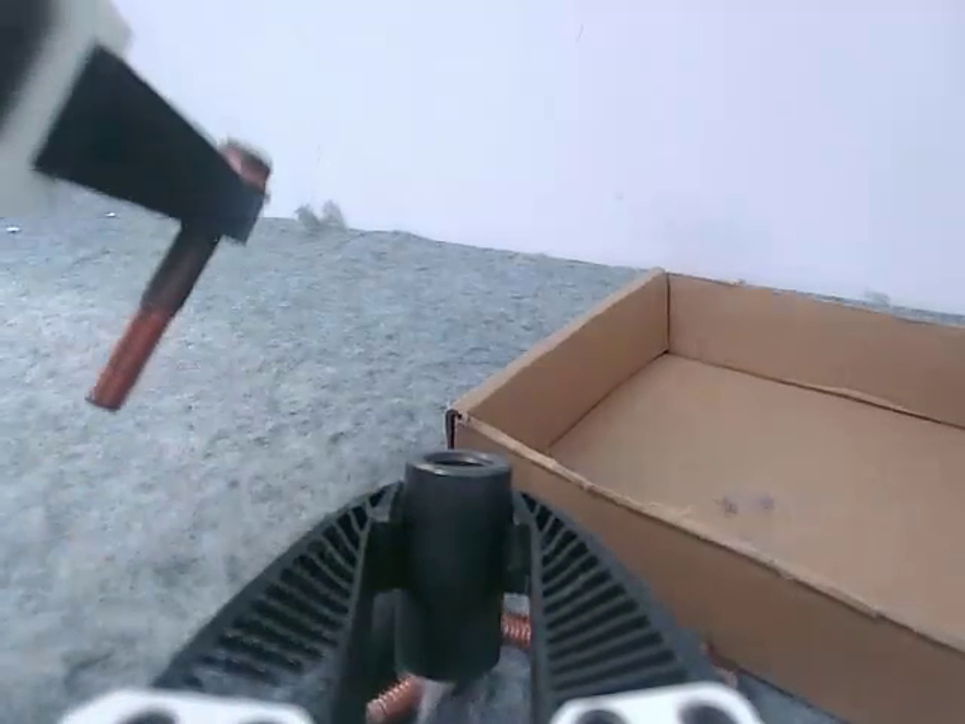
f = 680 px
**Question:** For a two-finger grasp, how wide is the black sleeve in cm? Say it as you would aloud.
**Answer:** two centimetres

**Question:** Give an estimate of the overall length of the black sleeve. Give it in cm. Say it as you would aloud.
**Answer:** four centimetres

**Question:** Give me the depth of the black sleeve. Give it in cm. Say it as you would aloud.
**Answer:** twelve centimetres

